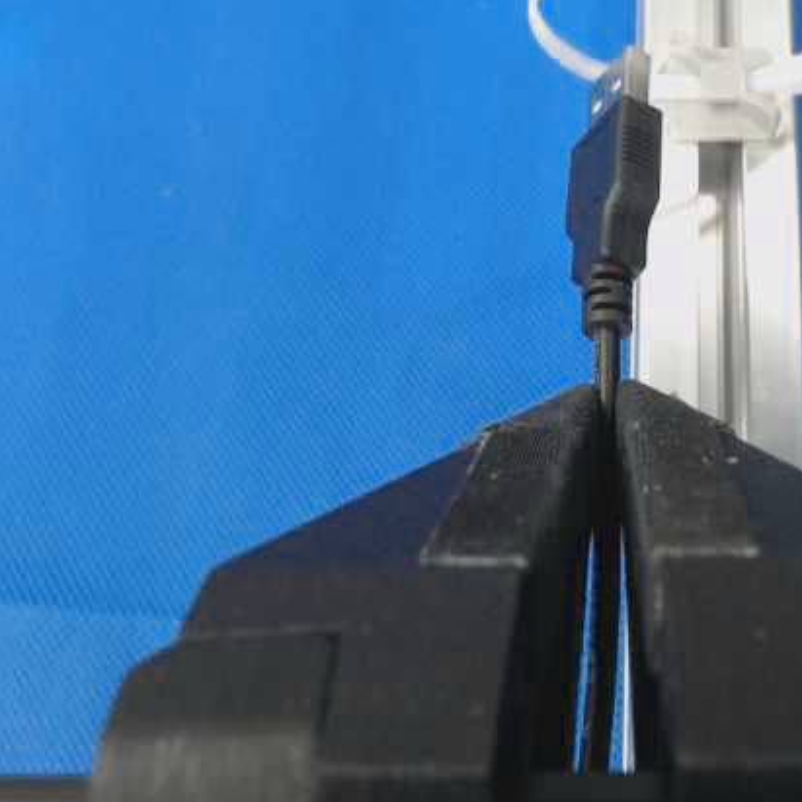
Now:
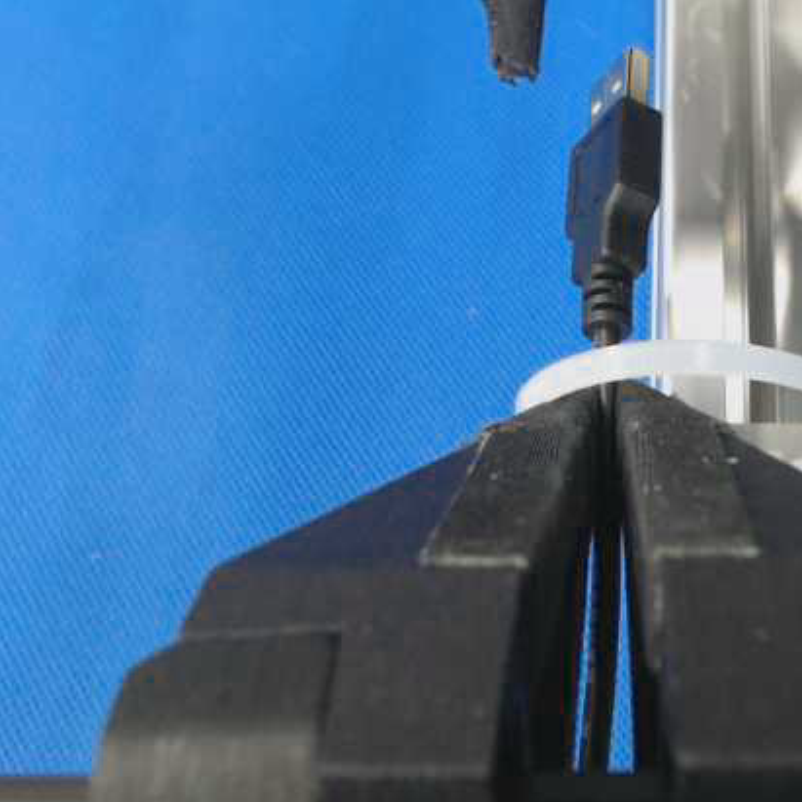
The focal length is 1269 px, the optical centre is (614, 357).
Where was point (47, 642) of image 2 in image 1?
[133, 258]
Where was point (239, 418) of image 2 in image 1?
[287, 90]
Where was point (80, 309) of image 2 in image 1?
[149, 7]
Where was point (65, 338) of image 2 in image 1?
[137, 30]
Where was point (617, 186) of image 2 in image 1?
moved
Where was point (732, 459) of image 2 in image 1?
on the gripper
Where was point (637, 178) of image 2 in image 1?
moved
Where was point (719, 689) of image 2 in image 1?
on the gripper
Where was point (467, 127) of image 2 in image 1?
out of view
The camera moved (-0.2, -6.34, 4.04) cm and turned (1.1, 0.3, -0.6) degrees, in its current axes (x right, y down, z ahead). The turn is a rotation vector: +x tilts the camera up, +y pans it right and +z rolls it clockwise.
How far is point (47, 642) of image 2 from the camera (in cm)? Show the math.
In image 1: (133, 258)
Lens distortion: small
Without the rotation = (133, 258) rotated by (-1.1, -0.3, 0.6) degrees = (127, 277)
Parallax in y = 277 − 642 = -365 px
Pixels from centre = 277 − 357 = -80 px
Depth = (focal length × move down − pixels from centre × move ahead) / parallax = (1269 × (-6.34) − (-80) × 4.04) / (-365) = (-8045.46 − (-323.2)) / (-365) = -7722.26 / (-365) = 21.2 cm
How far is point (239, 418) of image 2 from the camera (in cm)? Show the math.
In image 1: (287, 90)
Lens distortion: small
Without the rotation = (287, 90) rotated by (-1.1, -0.3, 0.6) degrees = (284, 112)
Parallax in y = 112 − 418 = -306 px
Pixels from centre = 112 − 357 = -245 px
Depth = (focal length × move down − pixels from centre × move ahead) / parallax = (1269 × (-6.34) − (-245) × 4.04) / (-306) = (-8045.46 − (-989.8)) / (-306) = -7055.66 / (-306) = 23.1 cm
